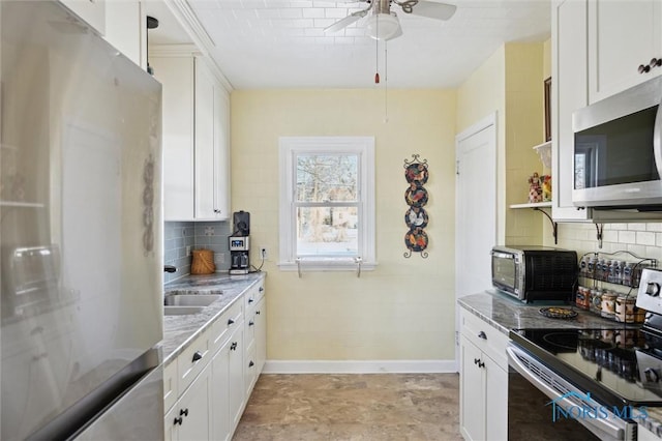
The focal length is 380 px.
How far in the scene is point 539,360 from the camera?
144 centimetres

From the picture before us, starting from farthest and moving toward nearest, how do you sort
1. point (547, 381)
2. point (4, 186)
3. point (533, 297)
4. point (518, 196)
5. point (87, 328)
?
point (518, 196) → point (533, 297) → point (547, 381) → point (87, 328) → point (4, 186)

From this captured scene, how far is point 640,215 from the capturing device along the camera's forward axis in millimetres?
1633

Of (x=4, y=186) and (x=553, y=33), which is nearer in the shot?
(x=4, y=186)

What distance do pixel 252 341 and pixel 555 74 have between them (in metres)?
2.67

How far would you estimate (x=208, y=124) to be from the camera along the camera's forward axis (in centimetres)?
289

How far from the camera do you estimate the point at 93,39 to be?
29.4 inches

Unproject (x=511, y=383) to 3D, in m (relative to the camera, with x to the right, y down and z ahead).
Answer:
(0.78, 0.71, 1.66)

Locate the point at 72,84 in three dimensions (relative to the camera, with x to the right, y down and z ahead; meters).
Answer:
(-0.46, -0.24, 0.68)

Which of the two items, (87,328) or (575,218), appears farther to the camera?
(575,218)

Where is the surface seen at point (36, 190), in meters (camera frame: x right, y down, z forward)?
(-0.46, -0.05, 0.59)

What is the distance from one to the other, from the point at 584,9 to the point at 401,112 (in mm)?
1873

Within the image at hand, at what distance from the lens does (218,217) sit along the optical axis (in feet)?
10.3

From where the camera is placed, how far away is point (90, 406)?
76cm

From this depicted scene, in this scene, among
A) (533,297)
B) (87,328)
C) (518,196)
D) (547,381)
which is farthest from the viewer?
(518,196)

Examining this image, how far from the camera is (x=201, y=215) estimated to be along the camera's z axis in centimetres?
271

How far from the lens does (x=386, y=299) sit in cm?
357

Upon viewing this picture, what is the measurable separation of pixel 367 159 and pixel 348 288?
3.96 ft

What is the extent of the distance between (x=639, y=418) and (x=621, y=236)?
1272 millimetres

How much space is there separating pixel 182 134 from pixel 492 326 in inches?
89.2

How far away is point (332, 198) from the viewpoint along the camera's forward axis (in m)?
3.62

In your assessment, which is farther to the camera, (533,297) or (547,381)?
(533,297)

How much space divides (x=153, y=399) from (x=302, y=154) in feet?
9.22
